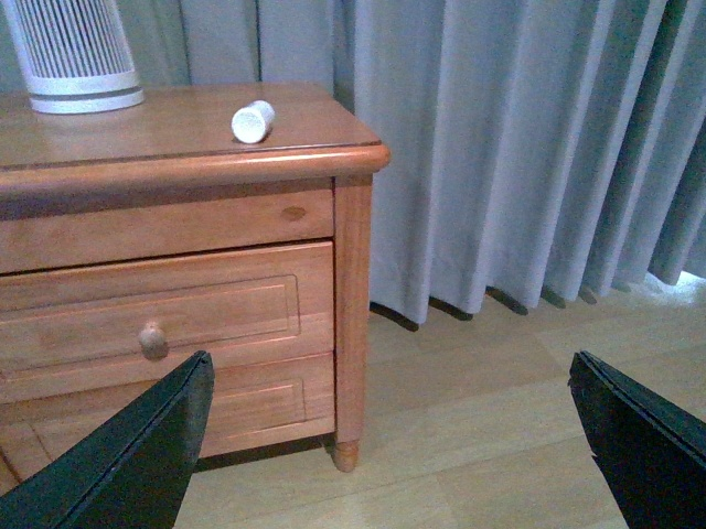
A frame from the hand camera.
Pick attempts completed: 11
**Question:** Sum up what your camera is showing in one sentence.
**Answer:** My camera shows a wooden chest of drawers with a couple of white objects on top, in front of blue-grey curtains.

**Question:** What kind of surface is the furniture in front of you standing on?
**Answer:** It is standing on a smooth, pale beige-brown floor.

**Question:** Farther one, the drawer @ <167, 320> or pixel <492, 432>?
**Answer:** pixel <492, 432>

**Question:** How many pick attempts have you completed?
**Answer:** I have completed 11 pick attempts.

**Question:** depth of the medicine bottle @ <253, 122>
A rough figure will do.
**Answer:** 15 inches

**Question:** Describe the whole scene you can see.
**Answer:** A brown wooden cabinet with drawers stands on the left, with a small white cylinder lying on its top and a ribbed white object near the back. Long blue-grey curtains hang behind it and across to the right, above a pale floor. Two dark gripper fingers reach in from the lower left and right edges.

